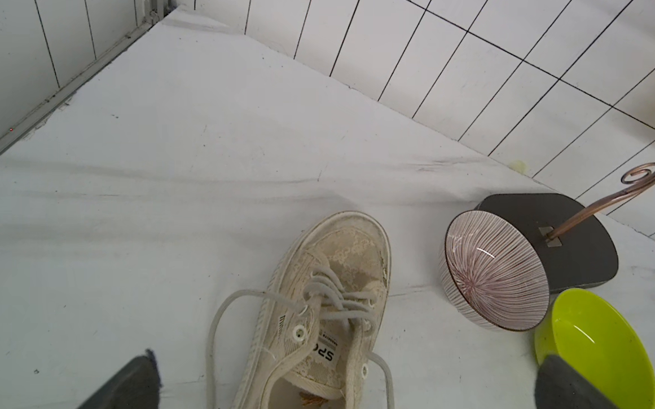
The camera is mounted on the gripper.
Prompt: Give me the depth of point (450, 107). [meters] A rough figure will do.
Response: Around 0.51 meters.

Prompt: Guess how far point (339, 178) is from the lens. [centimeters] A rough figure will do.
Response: Around 43 centimeters.

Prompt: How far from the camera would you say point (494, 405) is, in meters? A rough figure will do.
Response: Around 0.36 meters.

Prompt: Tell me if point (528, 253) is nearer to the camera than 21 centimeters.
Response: No.

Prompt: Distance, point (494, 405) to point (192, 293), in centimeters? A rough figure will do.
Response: Around 28 centimeters.

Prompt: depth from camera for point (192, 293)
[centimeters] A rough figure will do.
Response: Around 32 centimeters.

